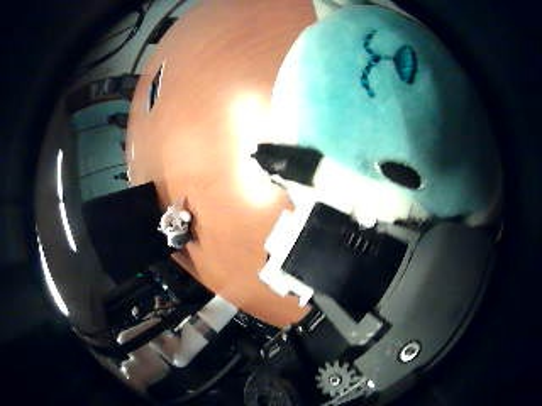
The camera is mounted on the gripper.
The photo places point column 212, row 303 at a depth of 0.32 meters.
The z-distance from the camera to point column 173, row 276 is 0.86 meters.
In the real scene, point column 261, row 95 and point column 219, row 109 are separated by 0.06 meters, point to point.
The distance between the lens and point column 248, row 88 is 0.10 meters.
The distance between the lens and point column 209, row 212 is 0.18 meters.
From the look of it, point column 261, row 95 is 0.09 meters from the camera.
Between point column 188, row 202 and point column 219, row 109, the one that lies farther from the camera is point column 188, row 202.
